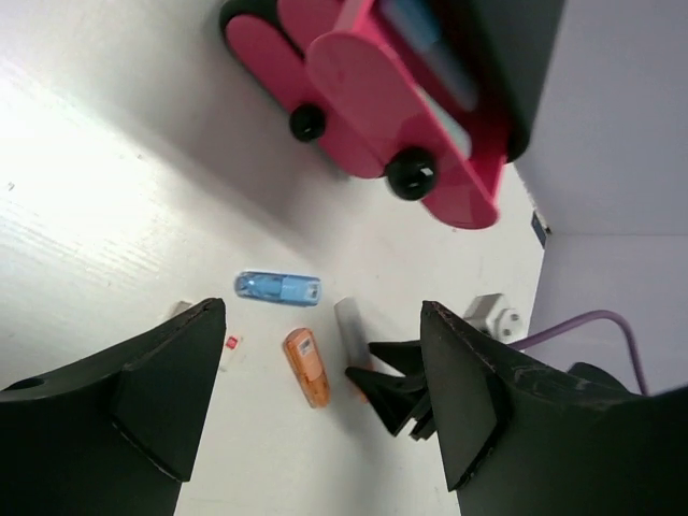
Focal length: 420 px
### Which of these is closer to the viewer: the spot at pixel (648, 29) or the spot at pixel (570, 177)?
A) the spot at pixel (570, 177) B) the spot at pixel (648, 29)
B) the spot at pixel (648, 29)

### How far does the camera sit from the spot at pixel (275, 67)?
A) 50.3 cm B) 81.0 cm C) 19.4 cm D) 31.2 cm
D) 31.2 cm

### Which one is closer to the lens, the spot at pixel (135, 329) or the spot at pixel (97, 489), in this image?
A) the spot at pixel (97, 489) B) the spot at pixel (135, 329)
A) the spot at pixel (97, 489)

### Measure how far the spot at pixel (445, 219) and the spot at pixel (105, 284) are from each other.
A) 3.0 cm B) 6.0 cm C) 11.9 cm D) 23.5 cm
D) 23.5 cm

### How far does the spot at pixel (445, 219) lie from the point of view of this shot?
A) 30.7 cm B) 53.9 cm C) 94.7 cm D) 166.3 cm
A) 30.7 cm

